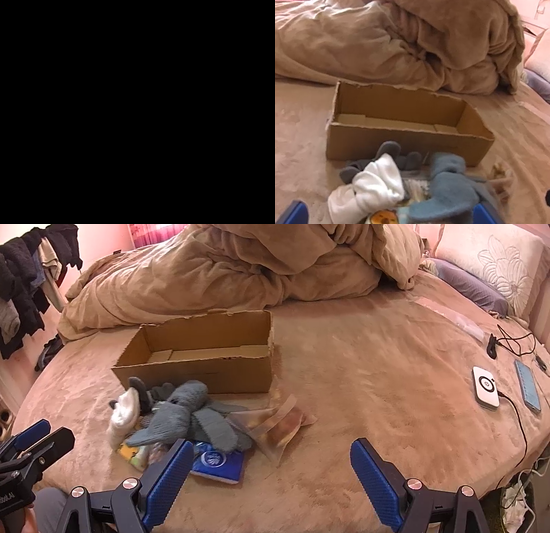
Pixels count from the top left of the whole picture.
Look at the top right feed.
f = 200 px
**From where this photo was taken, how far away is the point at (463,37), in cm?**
44.9 cm

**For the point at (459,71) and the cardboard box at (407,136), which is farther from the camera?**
the point at (459,71)

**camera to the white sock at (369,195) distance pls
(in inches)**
7.0 in

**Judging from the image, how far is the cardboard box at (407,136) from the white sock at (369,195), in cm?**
9.7 cm

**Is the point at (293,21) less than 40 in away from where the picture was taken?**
yes

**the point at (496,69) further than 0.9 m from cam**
no

